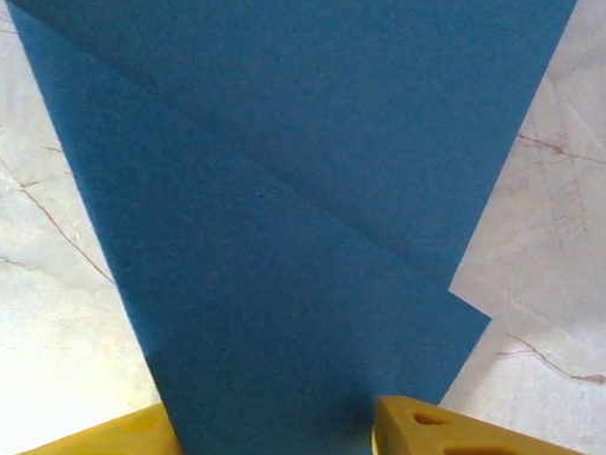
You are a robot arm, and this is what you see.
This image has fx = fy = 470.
1. What is the depth value of the surface at (x=316, y=146)? No need to be exact.
10 cm
2. Check: the surface at (x=494, y=40) nearer than 8.7 cm to camera?
nope
3. Judging from the image, how far is the surface at (x=297, y=78) from the surface at (x=326, y=340)? No need to be exact.
6 cm
